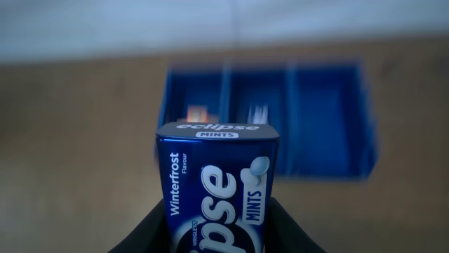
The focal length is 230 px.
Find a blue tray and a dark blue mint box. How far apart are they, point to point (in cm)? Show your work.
Blue tray: at (313, 95), depth ≈ 40.5 cm
Dark blue mint box: at (215, 193), depth ≈ 6.5 cm
Difference in the image plane ≈ 17.9 cm
Depth difference = 40.5 − 6.5 = 34.0 cm
Total distance = √(difference in the image plane² + depth difference²) = √(17.9² + 34.0²) = 38.4 cm
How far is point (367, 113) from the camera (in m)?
0.303
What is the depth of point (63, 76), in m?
0.513
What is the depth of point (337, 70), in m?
0.348
